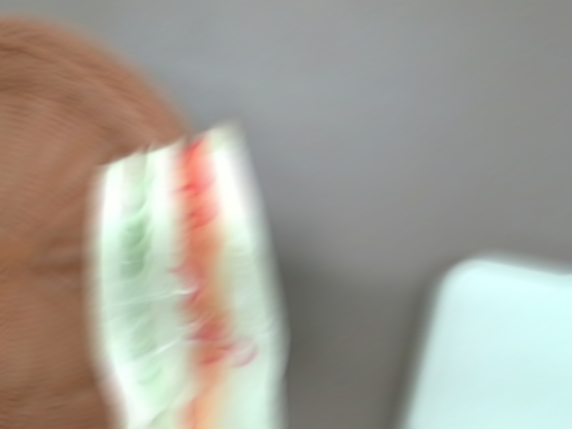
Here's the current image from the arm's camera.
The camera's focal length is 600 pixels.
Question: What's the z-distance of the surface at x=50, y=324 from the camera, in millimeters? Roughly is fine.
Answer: about 408mm

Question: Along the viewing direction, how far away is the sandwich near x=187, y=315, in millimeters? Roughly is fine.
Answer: about 151mm

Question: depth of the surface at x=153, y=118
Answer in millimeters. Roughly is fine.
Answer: about 359mm

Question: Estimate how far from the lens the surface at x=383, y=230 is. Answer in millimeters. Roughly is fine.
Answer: about 430mm

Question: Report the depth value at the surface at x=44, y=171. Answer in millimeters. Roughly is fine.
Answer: about 401mm

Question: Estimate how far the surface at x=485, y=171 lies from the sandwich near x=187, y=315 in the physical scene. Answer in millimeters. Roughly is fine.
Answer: about 327mm

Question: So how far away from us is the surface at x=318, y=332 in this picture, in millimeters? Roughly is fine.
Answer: about 433mm

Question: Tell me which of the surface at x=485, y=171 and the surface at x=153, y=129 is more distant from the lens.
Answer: the surface at x=485, y=171

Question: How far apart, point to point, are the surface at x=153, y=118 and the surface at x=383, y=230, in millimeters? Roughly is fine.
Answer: about 177mm

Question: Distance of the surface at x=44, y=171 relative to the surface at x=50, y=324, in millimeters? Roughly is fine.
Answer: about 108mm

